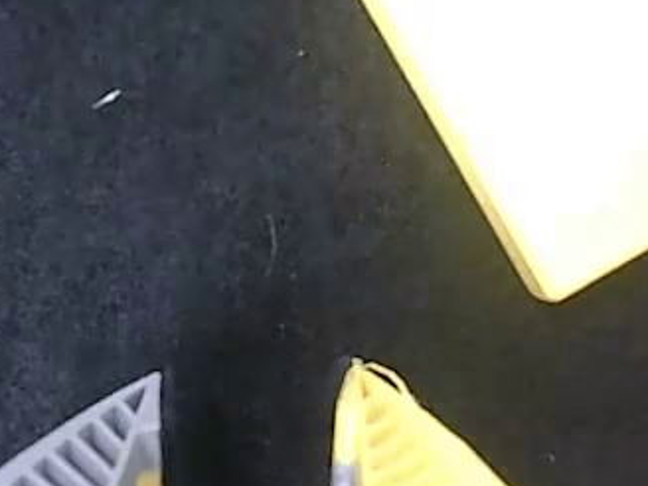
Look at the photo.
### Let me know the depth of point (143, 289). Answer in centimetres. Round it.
Approximately 13 cm.

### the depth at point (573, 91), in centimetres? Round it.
I'd estimate 12 cm.

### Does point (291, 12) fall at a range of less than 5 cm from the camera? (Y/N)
N

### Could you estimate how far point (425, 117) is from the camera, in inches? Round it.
The depth is 5 in.

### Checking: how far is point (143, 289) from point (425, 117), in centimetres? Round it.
approx 5 cm

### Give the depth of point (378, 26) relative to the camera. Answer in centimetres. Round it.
Looks like 13 cm.

